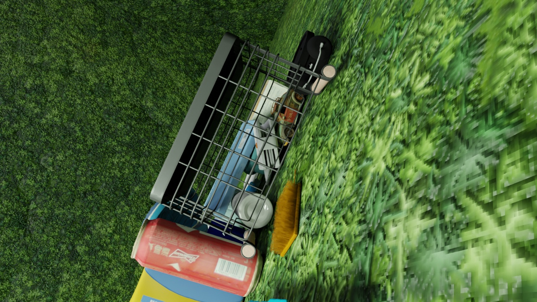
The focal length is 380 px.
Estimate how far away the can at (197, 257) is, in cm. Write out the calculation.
Opposite edges: (136, 239), (259, 276)
Real size across the view ≈ 17.7 cm
Apparent size = √((259 - 136)² + (276 - 239)²) = 128 px
Depth = focal length × real size / apparent size = 380 × 17.7 / 128 = 52.5 cm
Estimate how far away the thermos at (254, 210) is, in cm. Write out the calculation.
Opposite edges: (231, 206), (273, 206)
Real size across the view ≈ 7.4 cm
Apparent size = 273 - 231 = 42 px
Depth = focal length × real size / apparent size = 380 × 7.4 / 42 = 67.0 cm
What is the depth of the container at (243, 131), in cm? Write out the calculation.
Opposite edges: (312, 32), (219, 235)
Real size across the view ≈ 28.4 cm
Apparent size = √((312 - 219)² + (235 - 32)²) = 223 px
Depth = focal length × real size / apparent size = 380 × 28.4 / 223 = 48.4 cm
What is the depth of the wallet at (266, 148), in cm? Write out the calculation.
Opposite edges: (258, 122), (267, 184)
Real size across the view ≈ 11.3 cm
Apparent size = √((267 - 258)² + (184 - 122)²) = 63 px
Depth = focal length × real size / apparent size = 380 × 11.3 / 63 = 68.2 cm
